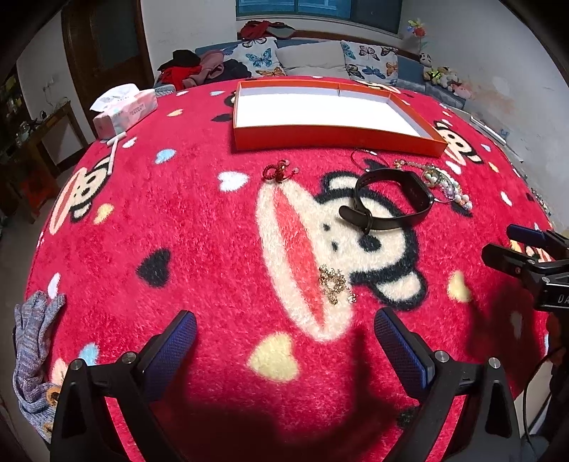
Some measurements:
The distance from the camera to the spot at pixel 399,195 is 194 millimetres.
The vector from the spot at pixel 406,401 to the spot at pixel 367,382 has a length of 35 millimetres.
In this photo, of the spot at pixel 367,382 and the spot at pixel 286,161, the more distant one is the spot at pixel 286,161.
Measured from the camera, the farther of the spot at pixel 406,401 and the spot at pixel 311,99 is the spot at pixel 311,99.
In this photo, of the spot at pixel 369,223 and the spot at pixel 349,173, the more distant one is the spot at pixel 349,173.
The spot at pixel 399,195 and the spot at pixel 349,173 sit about 57 millimetres from each other.
